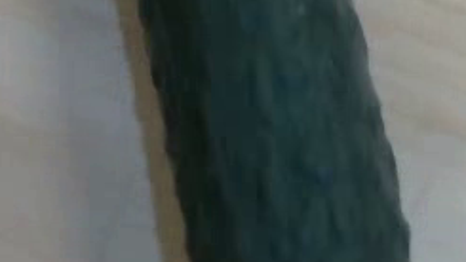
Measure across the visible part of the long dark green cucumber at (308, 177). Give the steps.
True size ≈ 3.2 cm
Edges: (181, 205), (393, 160)
Size in pixels = √((393 - 181)² + (205 - 160)²) = 217 px
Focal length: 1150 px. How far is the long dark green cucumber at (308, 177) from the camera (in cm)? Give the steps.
Depth = focal length × true size / size in pixels = 1150 × 3.2 / 217 = 17.0 cm
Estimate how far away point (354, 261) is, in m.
0.160
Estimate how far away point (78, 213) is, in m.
0.247
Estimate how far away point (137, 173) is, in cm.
24.7
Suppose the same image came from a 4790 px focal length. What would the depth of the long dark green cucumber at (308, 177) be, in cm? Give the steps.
Depth = focal length × true size / size in pixels = 4790 × 3.2 / 217 = 70.6 cm
